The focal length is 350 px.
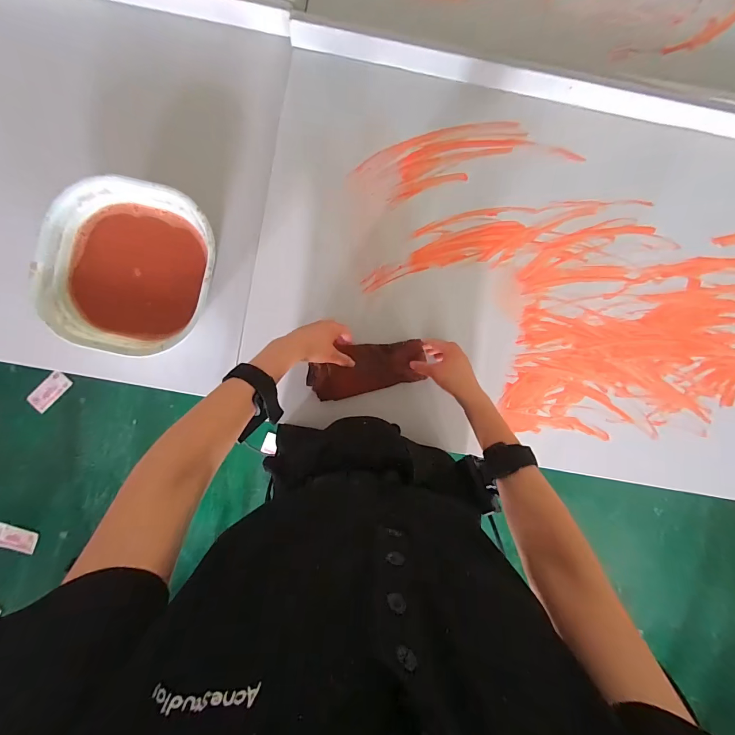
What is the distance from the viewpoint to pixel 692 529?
127.7 cm

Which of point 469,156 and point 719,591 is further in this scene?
point 719,591

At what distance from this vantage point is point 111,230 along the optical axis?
509mm

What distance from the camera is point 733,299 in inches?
23.23

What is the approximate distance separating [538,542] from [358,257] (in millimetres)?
443

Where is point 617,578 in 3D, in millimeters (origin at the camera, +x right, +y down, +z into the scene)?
(1006, 849, 1414)

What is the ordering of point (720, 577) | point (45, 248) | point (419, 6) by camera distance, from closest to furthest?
point (45, 248)
point (419, 6)
point (720, 577)

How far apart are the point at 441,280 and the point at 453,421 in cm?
22.6

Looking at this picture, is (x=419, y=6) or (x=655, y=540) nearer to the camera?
(x=419, y=6)

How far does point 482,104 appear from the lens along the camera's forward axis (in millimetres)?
580

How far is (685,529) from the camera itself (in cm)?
128.8

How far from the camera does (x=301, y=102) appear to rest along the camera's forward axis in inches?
21.61

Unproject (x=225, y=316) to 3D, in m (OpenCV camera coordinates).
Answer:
(-0.230, -0.084, 0.570)

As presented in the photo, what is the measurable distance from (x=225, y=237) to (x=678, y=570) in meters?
1.861

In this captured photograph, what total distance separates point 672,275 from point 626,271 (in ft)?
0.248

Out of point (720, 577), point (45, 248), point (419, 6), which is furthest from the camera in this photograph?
point (720, 577)

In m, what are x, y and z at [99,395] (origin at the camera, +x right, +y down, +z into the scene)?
(-0.954, 0.099, 1.251)

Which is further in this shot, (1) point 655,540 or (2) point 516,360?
(1) point 655,540

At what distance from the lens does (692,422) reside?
1.965 feet

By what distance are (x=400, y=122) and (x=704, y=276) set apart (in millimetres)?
565

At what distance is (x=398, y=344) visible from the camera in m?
0.550

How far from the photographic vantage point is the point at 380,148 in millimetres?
563

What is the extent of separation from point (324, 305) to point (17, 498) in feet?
4.751
